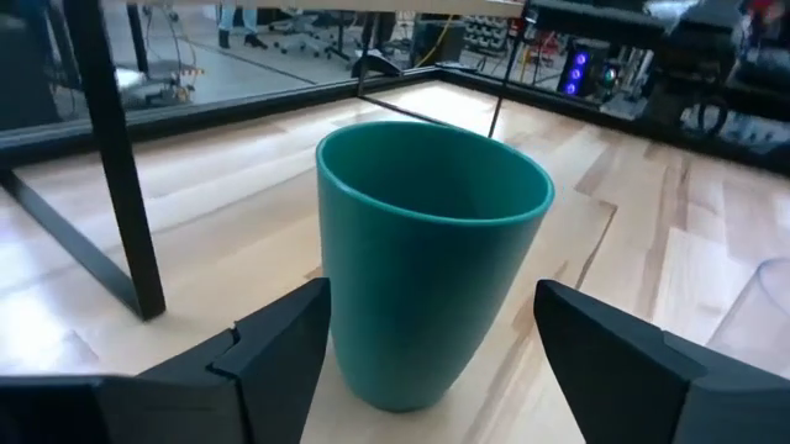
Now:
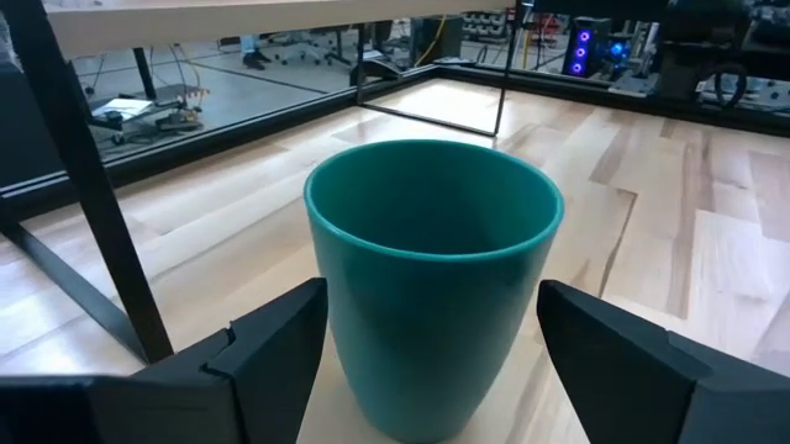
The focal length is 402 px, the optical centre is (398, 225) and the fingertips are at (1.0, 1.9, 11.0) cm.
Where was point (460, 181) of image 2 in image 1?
[460, 165]
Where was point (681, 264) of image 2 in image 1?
[652, 274]
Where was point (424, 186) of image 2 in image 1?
[424, 165]
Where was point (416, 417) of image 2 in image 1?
[396, 386]
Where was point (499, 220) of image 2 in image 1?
[492, 201]
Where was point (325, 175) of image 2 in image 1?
[337, 142]
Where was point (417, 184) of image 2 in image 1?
[419, 162]
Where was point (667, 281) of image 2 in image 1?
[637, 288]
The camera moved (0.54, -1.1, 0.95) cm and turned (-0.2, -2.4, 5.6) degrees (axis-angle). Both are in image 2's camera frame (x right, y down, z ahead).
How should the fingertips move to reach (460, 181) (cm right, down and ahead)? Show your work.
In image 1: (460, 165)
Lens distortion: small
Without the rotation = (460, 165) rotated by (0.2, 2.4, -5.6) degrees = (471, 157)
Shift in y = 157 - 181 = -24 px
Pixels from centre = 157 - 225 = -68 px
Depth = (focal length * move down - pixels from centre * move ahead) / shift = (402 * (-1.1) - (-68) * 0.95) / (-24) = (-442.2 - (-64.6)) / (-24) = -377.6 / (-24) = 15.7 cm
Right of the camera = (x - centre x) * depth / focal length = (460 - 398) * 15.7 / 402 = 2.4 cm
Down from the camera = (y - centre y) * depth / focal length = (181 - 225) * 15.7 / 402 = -1.7 cm
Offset = (right, down, depth) - fingertips = (2.4, -1.7, 15.7) - (1.0, 1.9, 11.0) = (1.4, -3.6, 4.7) cm
Between the fingers? no
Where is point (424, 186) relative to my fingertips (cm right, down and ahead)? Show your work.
In image 1: (424, 165)
Lens distortion: small
Without the rotation = (424, 165) rotated by (0.2, 2.4, -5.6) degrees = (435, 160)
Shift in y = 160 - 186 = -26 px
Pixels from centre = 160 - 225 = -65 px
Depth = (focal length * move down - pixels from centre * move ahead) / shift = (402 * (-1.1) - (-65) * 0.95) / (-26) = (-442.2 - (-61.75)) / (-26) = -380.45 / (-26) = 14.6 cm
Right of the camera = (x - centre x) * depth / focal length = (424 - 398) * 14.6 / 402 = 0.9 cm
Down from the camera = (y - centre y) * depth / focal length = (186 - 225) * 14.6 / 402 = -1.4 cm
Offset = (right, down, depth) - fingertips = (0.9, -1.4, 14.6) - (1.0, 1.9, 11.0) = (-0.1, -3.3, 3.6) cm
Between the fingers? no
